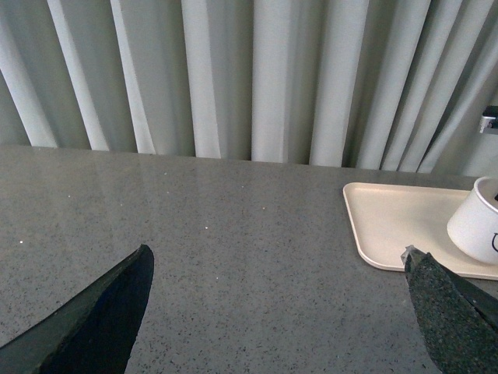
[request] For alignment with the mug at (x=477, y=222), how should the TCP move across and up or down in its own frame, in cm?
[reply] Right 27.7 centimeters, then down 15.5 centimeters.
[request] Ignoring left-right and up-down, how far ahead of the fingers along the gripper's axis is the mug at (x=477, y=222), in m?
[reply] About 0.235 meters.
